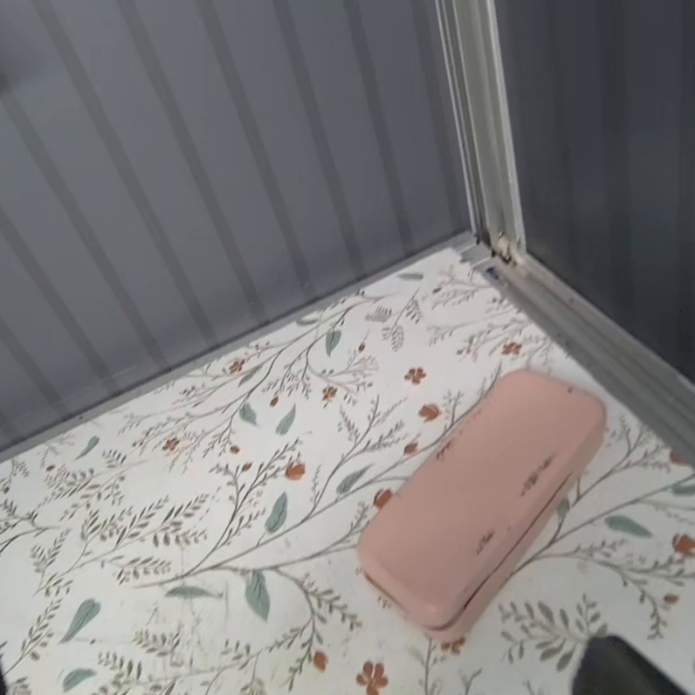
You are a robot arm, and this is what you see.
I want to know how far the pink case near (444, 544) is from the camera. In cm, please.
31.6 cm
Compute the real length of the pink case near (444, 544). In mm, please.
163 mm
